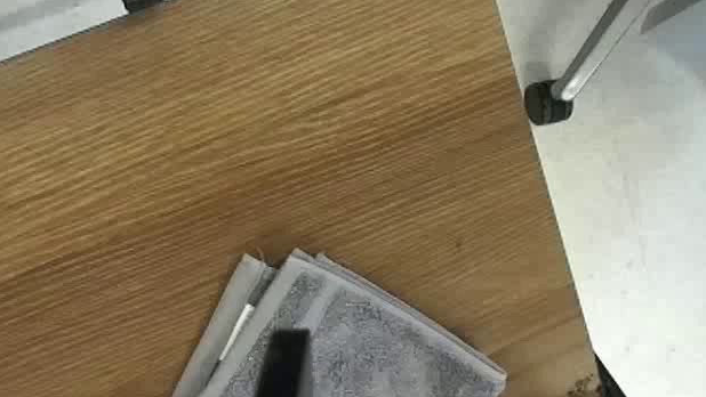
Relative to the camera, is the spot at <360, 306> farther off than the spot at <639, 292>? Yes or no?
Answer:
No.
How far apart, point to point, are the floor at <675, 227> and the towel at <388, 388>? Give it in centimetres.
Answer:
100.3 centimetres.
Pick the farther one: the floor at <675, 227> or the spot at <432, 244>.
Answer:
The floor at <675, 227>.
Where along the depth axis is the towel at <388, 388>, counting from the camera? Give it in centimetres.
Answer:
50.9 centimetres.
The spot at <358, 83> is how far from the camera? Give it in centimetres.
Answer:
50.4 centimetres.
Out of the spot at <109, 216> and the spot at <649, 114>, which one is the farther away?
Answer:
The spot at <649, 114>.
